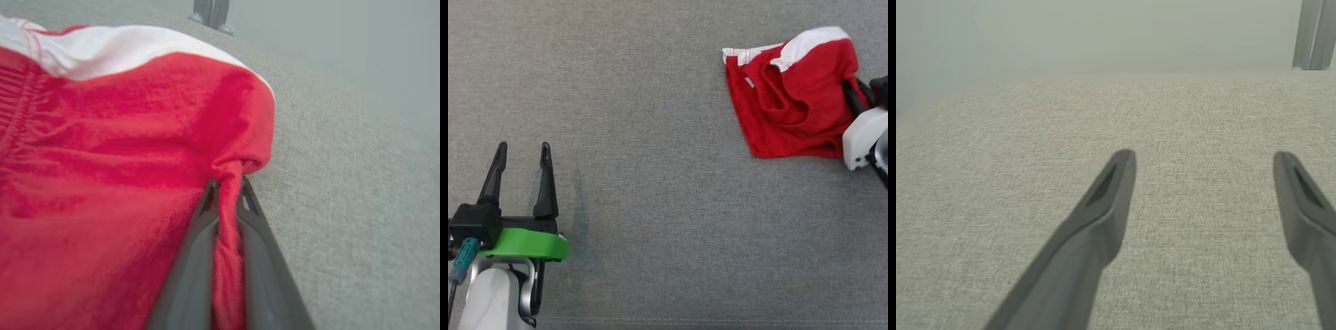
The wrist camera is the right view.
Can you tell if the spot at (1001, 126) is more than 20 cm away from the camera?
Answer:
Yes
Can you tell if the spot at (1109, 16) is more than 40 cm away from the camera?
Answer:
Yes
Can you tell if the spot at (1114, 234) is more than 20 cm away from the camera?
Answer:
No
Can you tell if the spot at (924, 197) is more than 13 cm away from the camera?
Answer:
Yes
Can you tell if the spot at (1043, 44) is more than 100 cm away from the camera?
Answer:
No
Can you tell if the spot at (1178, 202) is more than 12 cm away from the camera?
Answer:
Yes
